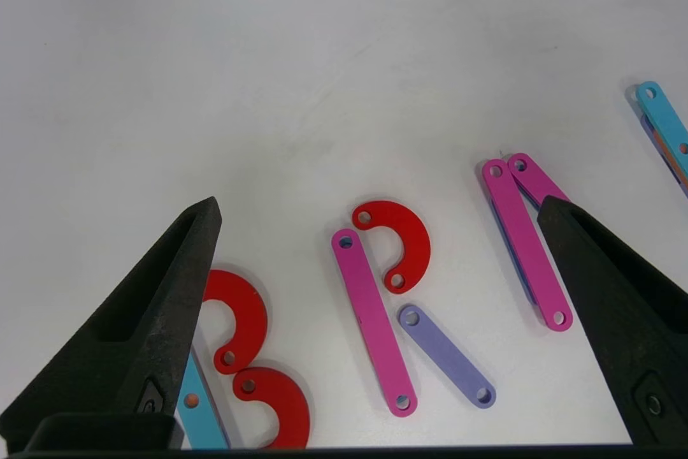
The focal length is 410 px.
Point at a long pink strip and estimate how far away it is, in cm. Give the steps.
Position in the image: (509, 204)
Edge pixels: (489, 161), (562, 330)
Apparent size = √((562 − 489)² + (330 − 161)²) = 184 px
Actual size ≈ 13.0 cm
Distance = focal length × actual size / apparent size = 410 × 13.0 / 184 = 29.0 cm
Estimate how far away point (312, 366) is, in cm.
28.0
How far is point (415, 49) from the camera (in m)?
0.326
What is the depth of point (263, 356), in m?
0.279
